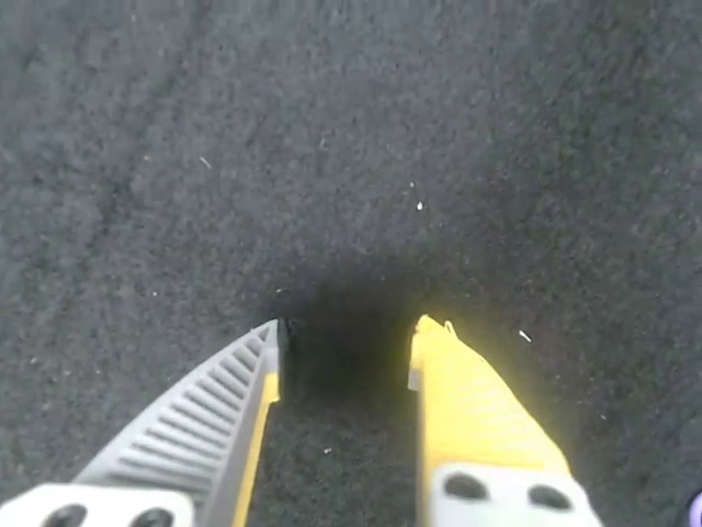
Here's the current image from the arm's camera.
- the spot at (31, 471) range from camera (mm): 129
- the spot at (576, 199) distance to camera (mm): 115
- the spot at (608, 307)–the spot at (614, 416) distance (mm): 32
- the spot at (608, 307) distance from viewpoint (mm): 123
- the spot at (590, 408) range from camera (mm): 132
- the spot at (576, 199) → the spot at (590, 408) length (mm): 57
